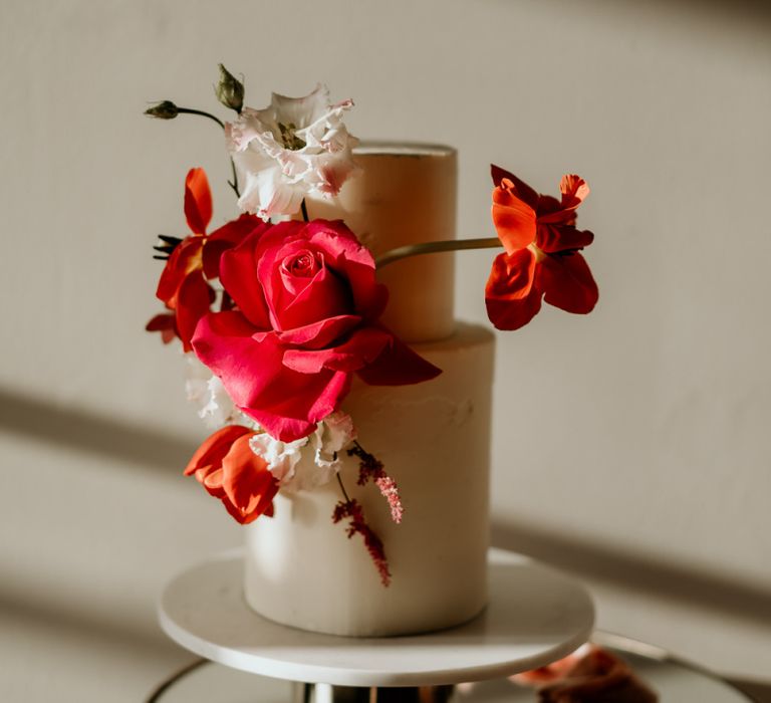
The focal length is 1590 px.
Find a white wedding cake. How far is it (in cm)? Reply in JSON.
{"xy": [397, 437], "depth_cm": 95.5}
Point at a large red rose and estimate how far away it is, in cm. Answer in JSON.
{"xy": [301, 326], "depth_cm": 87.8}
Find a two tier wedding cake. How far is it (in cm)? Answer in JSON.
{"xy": [352, 361], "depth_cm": 87.2}
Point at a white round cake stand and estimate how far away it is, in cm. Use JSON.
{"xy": [427, 659], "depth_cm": 93.3}
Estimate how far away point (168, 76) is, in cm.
123.4
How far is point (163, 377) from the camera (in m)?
1.277
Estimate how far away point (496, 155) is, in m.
1.248
